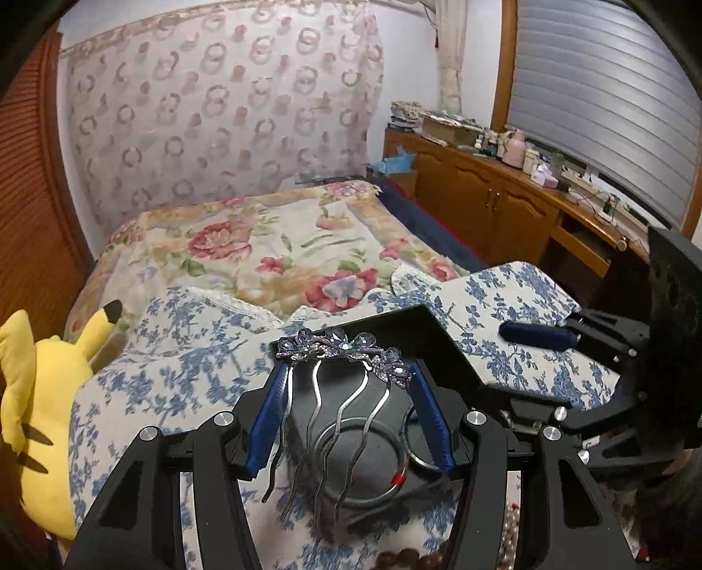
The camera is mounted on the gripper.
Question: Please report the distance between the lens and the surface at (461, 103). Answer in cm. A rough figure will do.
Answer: 155cm

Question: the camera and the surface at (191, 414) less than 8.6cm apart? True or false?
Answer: False

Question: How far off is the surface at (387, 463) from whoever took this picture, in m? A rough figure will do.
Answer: 0.17m

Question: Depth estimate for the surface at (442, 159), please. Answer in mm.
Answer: 1495mm

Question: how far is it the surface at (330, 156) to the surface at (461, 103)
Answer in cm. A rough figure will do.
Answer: 113cm

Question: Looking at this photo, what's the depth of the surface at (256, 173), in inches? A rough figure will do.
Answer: 68in

